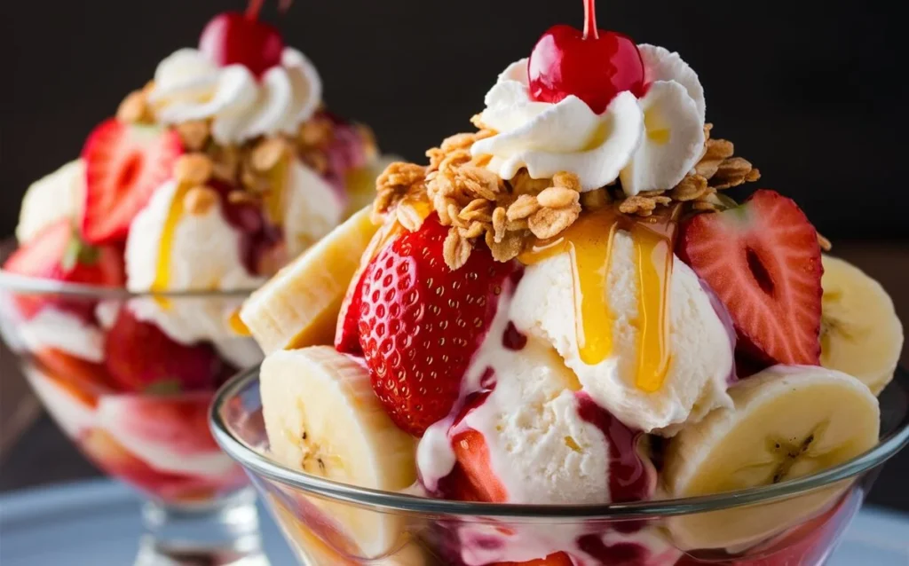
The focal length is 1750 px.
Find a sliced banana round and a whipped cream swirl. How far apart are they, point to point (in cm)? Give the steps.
Sliced banana round: pixel (338, 437), depth ≈ 29.9 cm
Whipped cream swirl: pixel (602, 137), depth ≈ 30.7 cm
Gap in the image plane ≈ 6.9 cm
Depth gap = 30.7 − 29.9 = 0.8 cm
Total distance = √(gap in the image plane² + depth gap²) = √(6.9² + 0.8²) = 6.9 cm
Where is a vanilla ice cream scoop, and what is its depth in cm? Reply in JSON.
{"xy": [537, 427], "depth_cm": 28.6}
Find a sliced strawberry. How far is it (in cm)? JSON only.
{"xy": [425, 324], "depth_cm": 29.4}
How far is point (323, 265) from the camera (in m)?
0.326
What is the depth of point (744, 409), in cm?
28.4
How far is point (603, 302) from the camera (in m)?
0.284
